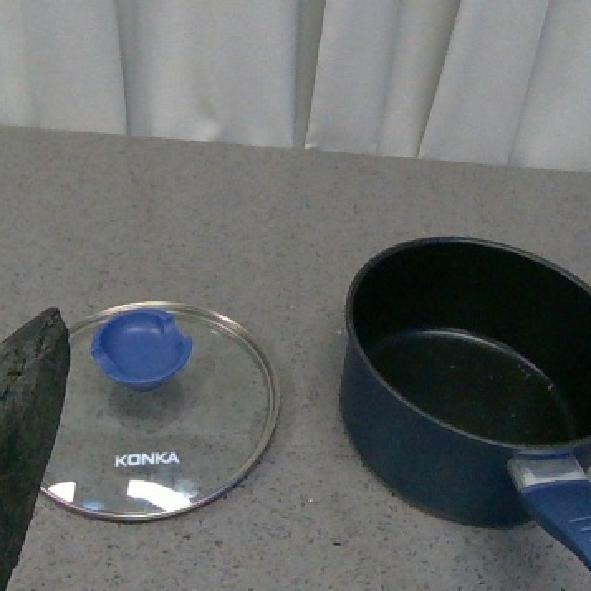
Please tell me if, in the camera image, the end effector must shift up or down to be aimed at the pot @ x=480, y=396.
Down.

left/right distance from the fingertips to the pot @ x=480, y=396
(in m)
Right by 0.127 meters.

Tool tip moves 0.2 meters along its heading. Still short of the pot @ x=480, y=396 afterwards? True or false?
True.

